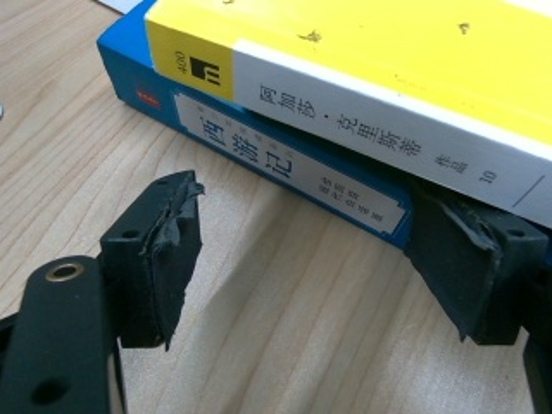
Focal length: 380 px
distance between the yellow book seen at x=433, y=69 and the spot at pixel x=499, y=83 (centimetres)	1.3
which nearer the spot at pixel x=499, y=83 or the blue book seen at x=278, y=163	spot at pixel x=499, y=83
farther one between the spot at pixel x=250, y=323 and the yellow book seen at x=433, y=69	spot at pixel x=250, y=323
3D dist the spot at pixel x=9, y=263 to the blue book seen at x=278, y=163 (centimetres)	9.2
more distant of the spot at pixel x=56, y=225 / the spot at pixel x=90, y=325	spot at pixel x=56, y=225
